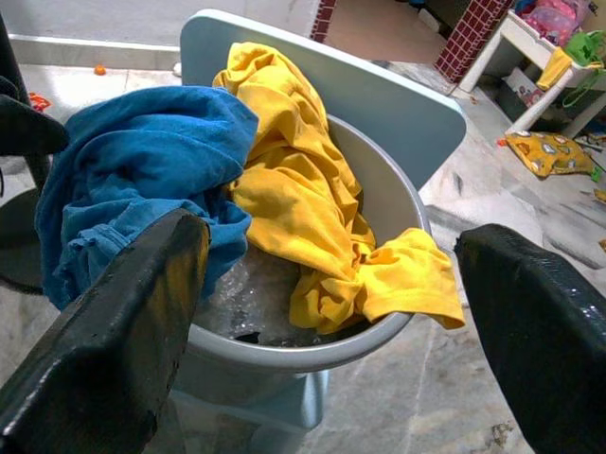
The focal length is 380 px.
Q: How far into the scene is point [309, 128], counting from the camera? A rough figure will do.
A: 42 centimeters.
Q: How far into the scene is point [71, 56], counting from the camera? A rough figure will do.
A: 130 centimeters.
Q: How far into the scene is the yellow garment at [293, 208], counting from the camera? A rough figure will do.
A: 37 centimeters.
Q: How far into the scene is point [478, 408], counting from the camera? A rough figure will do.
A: 96 centimeters.
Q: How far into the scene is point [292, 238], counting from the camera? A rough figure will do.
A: 36 centimeters.
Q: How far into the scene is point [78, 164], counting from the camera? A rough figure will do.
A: 29 centimeters.
